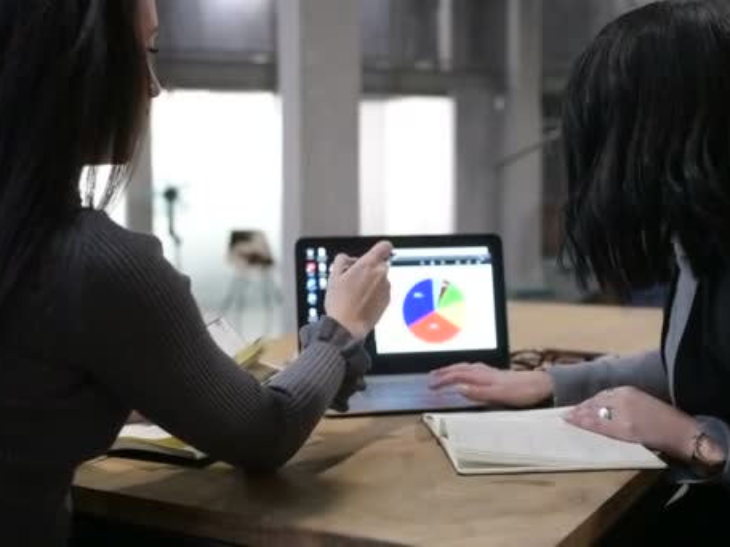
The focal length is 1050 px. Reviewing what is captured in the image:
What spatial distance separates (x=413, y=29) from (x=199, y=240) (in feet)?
5.18

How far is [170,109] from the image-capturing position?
4188 millimetres

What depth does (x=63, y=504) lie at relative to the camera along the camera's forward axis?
1033mm

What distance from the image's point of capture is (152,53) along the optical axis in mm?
1119

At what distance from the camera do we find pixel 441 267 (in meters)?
1.76

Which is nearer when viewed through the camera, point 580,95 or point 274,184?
point 580,95

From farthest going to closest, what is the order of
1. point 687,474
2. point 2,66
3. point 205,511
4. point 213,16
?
point 213,16
point 687,474
point 205,511
point 2,66

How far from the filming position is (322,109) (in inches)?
124

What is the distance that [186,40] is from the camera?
4.10 meters

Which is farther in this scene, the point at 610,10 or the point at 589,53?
the point at 610,10

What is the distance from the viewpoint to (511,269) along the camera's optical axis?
5.67m

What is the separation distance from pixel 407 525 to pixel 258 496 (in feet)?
0.61

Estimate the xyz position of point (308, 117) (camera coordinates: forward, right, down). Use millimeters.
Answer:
(3126, -169, -463)

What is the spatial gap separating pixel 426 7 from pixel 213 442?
4.43m

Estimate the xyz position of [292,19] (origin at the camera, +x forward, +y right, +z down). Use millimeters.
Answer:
(3107, -215, -749)

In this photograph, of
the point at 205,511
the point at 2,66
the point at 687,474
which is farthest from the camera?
the point at 687,474

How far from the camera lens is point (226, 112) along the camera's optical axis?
4.37m

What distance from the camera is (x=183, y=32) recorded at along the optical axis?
408cm

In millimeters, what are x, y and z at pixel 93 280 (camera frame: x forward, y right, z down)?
(950, -246, 7)

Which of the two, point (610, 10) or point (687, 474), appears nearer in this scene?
point (687, 474)

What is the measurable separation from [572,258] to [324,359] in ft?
1.43

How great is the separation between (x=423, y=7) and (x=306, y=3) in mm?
2214

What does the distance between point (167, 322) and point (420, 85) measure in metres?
4.40
